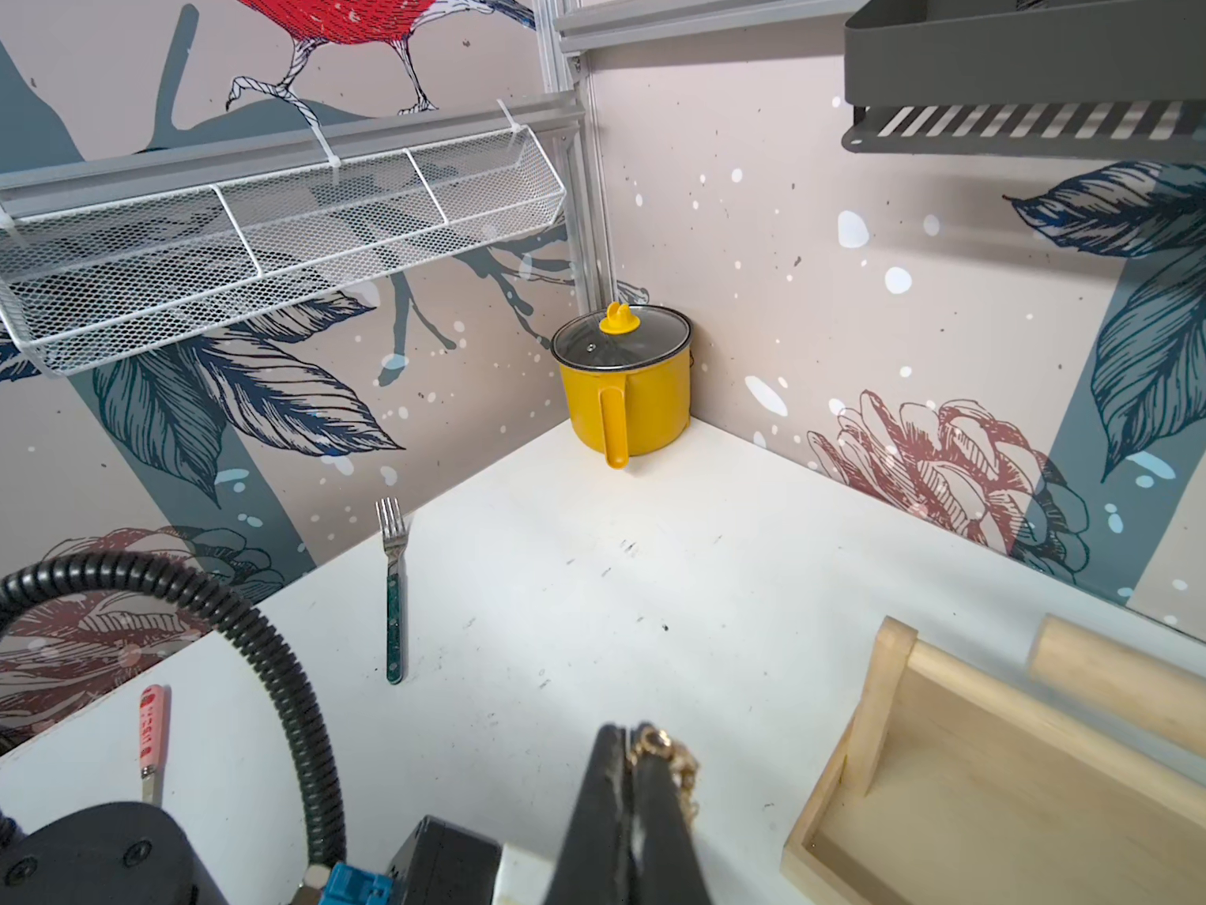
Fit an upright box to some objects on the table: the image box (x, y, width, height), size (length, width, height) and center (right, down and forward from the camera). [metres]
fork with green handle: [377, 497, 31, 187]; [0.209, 0.023, 0.019]; [-0.208, 0.118, 0.535] m

